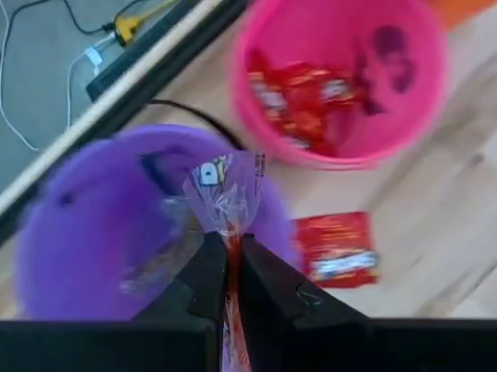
depth of the pink bucket: 27.8 centimetres
the red packet seen at x=334, y=243 est. width: 6.7 centimetres
